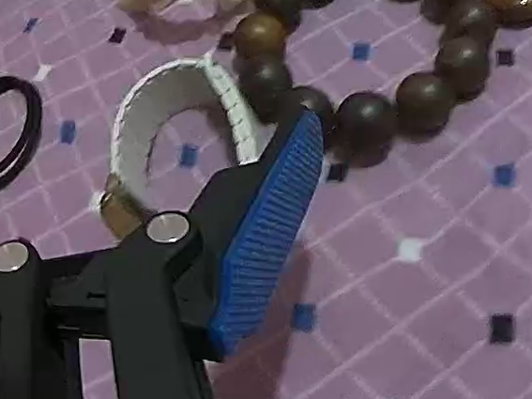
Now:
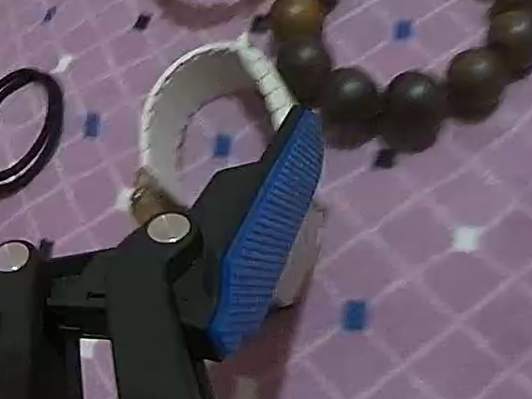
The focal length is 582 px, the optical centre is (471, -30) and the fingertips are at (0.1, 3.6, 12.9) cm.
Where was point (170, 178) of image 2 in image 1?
[138, 184]
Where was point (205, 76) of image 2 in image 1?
[173, 90]
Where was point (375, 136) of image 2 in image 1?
[329, 151]
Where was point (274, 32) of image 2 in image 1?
[238, 50]
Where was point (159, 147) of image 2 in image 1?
[129, 155]
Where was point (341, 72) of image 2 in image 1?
[300, 90]
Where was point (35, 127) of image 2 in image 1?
[14, 132]
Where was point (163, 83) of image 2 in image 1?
[134, 95]
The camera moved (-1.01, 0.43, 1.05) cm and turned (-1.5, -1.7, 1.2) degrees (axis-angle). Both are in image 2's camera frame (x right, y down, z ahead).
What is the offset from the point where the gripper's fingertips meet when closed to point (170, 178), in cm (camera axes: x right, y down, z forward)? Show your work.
In image 1: (138, 184)
Lens distortion: too large to triangulate
Depth by eye ≈ 14.9 cm
Right of the camera ≈ -9.0 cm
Down from the camera ≈ 6.2 cm
From the fingertips = (right, down, depth) − fingertips = (-9.0, 6.2, 14.9) − (0.1, 3.6, 12.9) = (-9.1, 2.6, 2.0) cm
Between the fingers? no
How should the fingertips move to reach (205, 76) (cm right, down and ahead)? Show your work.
In image 1: (173, 90)
Lens distortion: too large to triangulate
Depth by eye ≈ 16.9 cm
Right of the camera ≈ -8.5 cm
Down from the camera ≈ 3.4 cm
From the fingertips = (right, down, depth) − fingertips = (-8.5, 3.4, 16.9) − (0.1, 3.6, 12.9) = (-8.6, -0.2, 4.0) cm
Between the fingers? no
